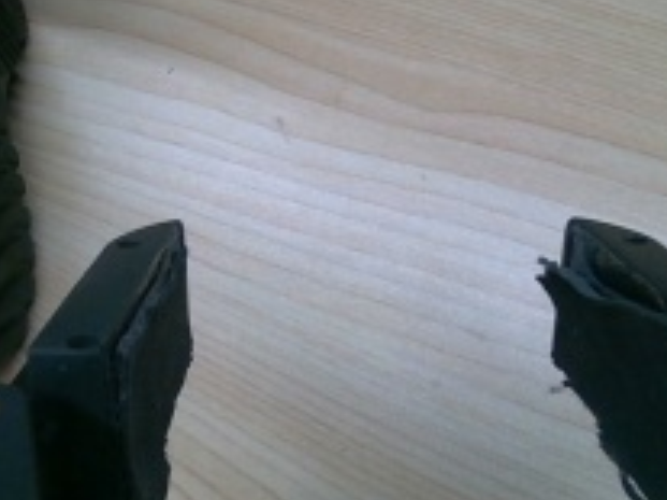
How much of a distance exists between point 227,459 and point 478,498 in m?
0.05

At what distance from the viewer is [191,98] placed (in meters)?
0.20

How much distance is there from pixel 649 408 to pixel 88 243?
0.14 m

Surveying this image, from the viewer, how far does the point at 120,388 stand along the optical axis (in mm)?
70

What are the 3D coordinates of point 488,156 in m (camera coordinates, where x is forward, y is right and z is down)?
(0.187, 0.041, -0.025)

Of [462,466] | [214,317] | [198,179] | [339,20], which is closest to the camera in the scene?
[462,466]

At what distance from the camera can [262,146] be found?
0.638ft

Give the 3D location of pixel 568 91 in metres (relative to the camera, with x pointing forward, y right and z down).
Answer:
(0.195, 0.066, -0.044)

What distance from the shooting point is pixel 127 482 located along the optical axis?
7.2cm

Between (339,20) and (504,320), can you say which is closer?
(504,320)

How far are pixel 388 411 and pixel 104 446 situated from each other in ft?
0.31

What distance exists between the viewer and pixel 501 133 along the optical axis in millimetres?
190

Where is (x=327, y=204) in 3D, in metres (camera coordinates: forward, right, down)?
(0.183, -0.002, -0.012)

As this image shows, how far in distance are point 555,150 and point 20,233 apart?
140 mm

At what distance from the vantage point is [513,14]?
0.693ft

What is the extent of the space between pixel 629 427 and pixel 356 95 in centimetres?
13.6

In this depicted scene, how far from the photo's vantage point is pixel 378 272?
0.568 ft

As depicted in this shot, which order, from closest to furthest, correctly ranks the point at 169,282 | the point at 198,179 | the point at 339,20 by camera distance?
the point at 169,282 → the point at 198,179 → the point at 339,20

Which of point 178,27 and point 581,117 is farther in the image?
point 178,27

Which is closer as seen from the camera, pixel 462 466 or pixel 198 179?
pixel 462 466

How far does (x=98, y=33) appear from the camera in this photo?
0.22 metres

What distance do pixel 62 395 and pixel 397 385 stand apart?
0.10 m

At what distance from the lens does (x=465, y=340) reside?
16.3 cm
